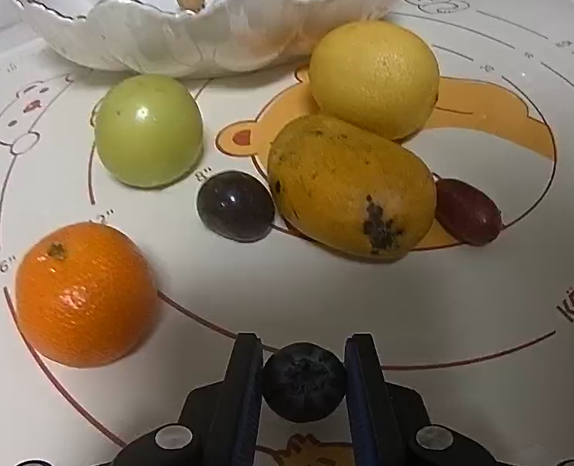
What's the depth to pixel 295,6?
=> 20.2 centimetres
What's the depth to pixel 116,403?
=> 13.8 centimetres
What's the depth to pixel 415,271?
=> 16.9 centimetres
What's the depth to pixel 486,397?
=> 13.3 centimetres
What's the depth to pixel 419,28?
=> 31.7 centimetres
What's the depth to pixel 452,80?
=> 26.3 centimetres
